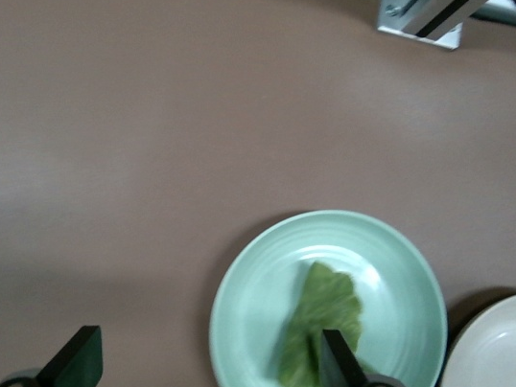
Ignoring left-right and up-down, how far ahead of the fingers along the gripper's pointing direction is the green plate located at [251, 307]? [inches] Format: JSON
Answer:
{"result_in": 5.8}
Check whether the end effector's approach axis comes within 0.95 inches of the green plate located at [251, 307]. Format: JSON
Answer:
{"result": false}
